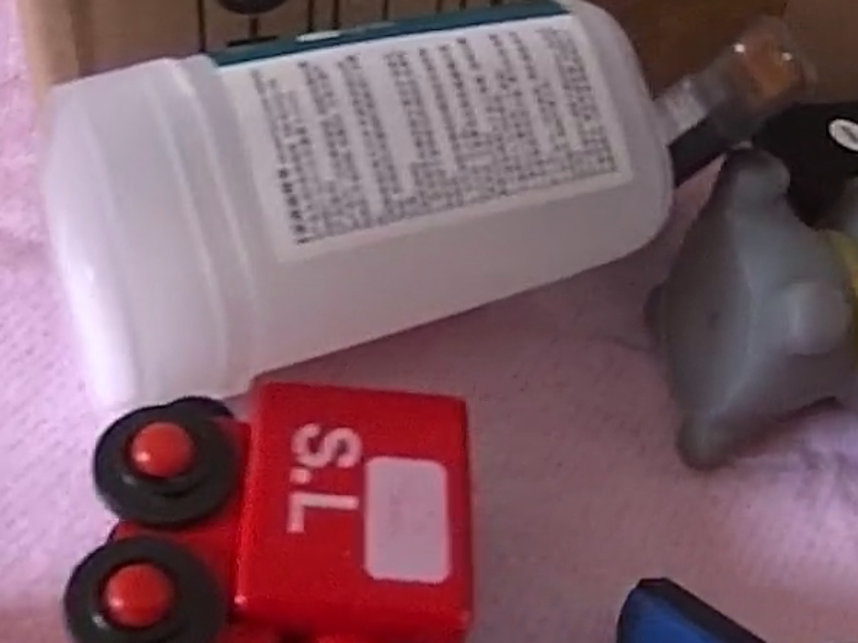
To group a napkin with the red toy train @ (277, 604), which side of the photo, left or right, should it be placed on?
left
To tow the red toy train further from the centre of the photo, which side of it should the rope be tied to, left or right?
left
